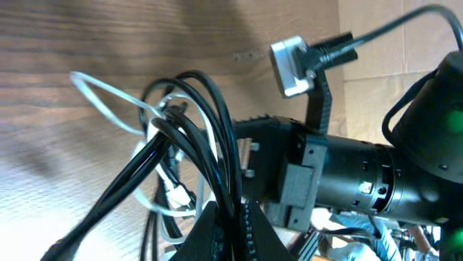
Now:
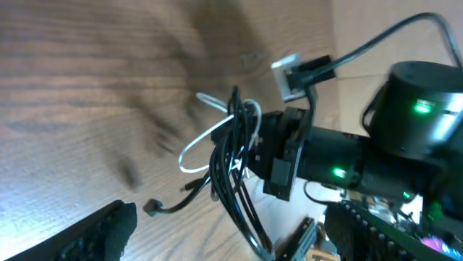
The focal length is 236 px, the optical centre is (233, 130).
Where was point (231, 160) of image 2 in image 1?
moved
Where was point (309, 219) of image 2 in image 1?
[312, 228]
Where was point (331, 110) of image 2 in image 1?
[336, 113]
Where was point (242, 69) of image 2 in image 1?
[237, 68]
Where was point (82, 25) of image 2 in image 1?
[50, 18]
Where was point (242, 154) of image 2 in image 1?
moved
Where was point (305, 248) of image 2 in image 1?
[306, 259]
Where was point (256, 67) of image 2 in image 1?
[252, 66]
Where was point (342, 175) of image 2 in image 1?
moved
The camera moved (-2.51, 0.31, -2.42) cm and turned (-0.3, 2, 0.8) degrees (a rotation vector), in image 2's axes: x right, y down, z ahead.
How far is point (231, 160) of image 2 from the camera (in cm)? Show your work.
In image 1: it moved, so can't triangulate
Depth ≈ 20.4 cm
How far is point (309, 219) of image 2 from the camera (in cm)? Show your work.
In image 1: (312, 228)
Lens distortion: small
With the camera's turn undone = (312, 228) rotated by (0.3, -2, -0.8) degrees = (304, 224)
Disparity in x = 304 − 309 = -5 px, too small to triangulate
Depth ≈ 63.9 cm
